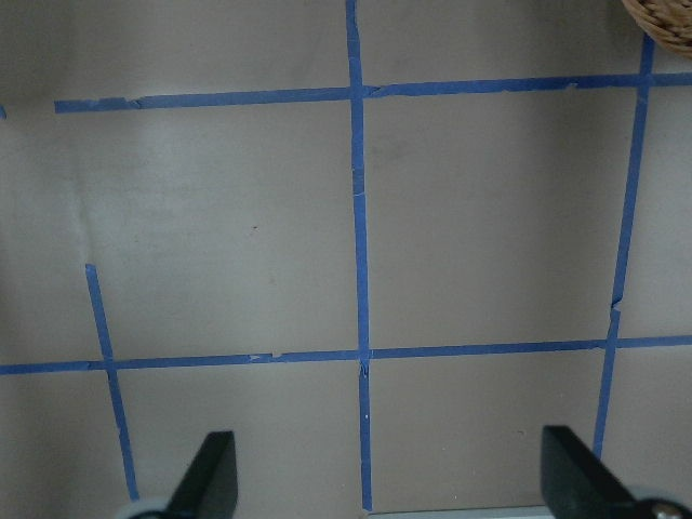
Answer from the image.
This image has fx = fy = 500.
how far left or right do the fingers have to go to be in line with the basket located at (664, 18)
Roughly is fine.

Right: 20 cm.

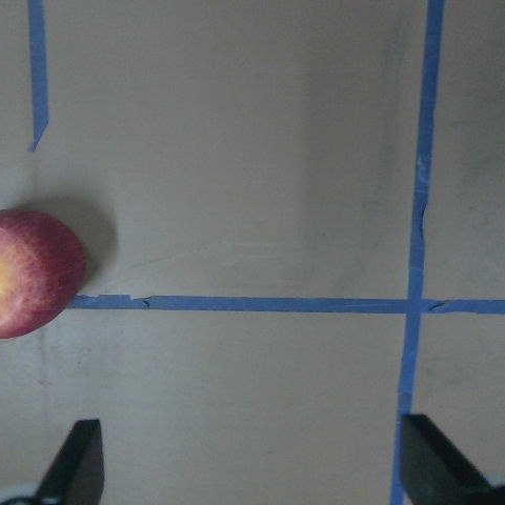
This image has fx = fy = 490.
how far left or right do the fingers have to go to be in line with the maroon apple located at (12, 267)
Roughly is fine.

Left: 12 cm.

